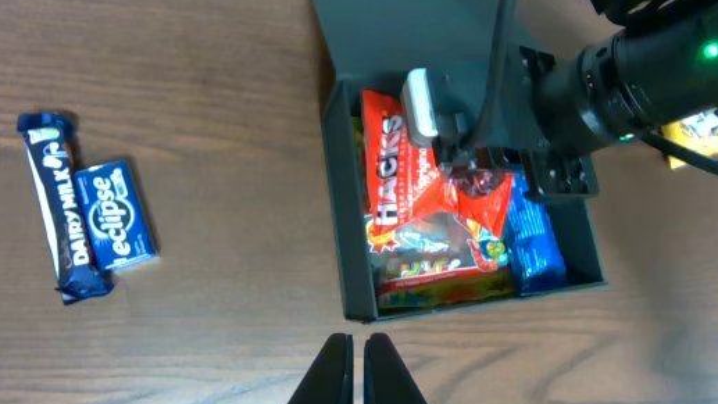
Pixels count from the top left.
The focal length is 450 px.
Q1. Please report the distance between the lens and the point at (374, 343). (Unit: mm)
A1. 88

Q2. What is the distance between the camera and the point at (664, 70)? (Unit: mm)
A2. 207

Q3. Range to the point at (327, 145)? (Unit: mm)
A3. 401

Q4. What distance separates the point at (667, 211) from the camera? (Unit: mm)
A4. 488

Q5. How far is the point at (300, 346) from me, looking through this camera? (Unit: mm)
A5. 369

Q6. Compute the depth of the point at (110, 401) in camera coordinates. (Unit: mm)
A6. 328

Q7. the camera and the point at (22, 324) less than 750 millimeters apart? Return a boolean.
A7. True

Q8. Please estimate how far the point at (667, 211) lies from the point at (300, 346). (Unit: mm)
A8. 415

